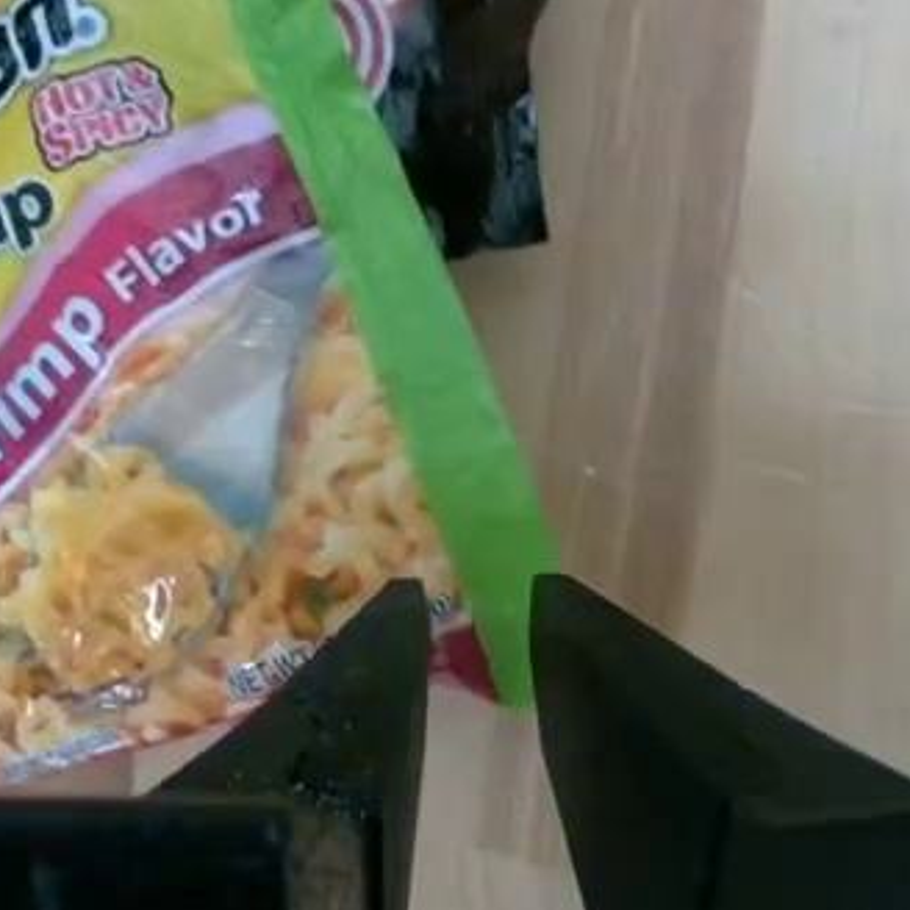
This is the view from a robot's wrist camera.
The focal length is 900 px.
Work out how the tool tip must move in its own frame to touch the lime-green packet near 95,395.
Left 1.9 inches, then up 0.9 inches, then forward 0.7 inches.
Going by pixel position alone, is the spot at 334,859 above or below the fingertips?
Below.
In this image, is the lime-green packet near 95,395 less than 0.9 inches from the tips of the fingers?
Nope.
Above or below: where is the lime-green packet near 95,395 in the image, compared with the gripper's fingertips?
Above.
